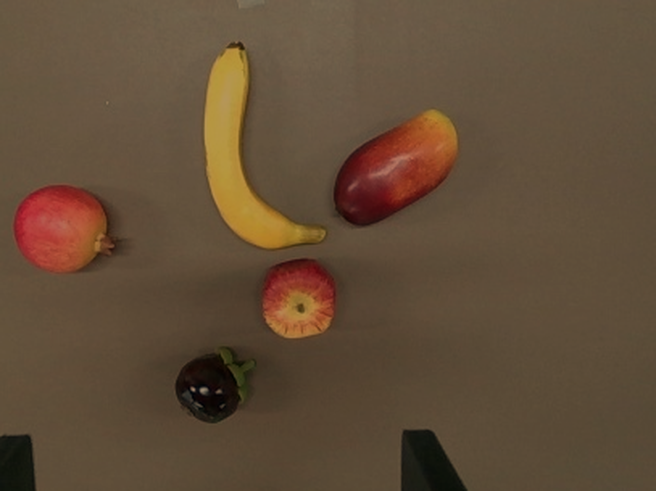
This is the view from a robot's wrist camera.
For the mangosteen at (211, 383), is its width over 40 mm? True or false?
true
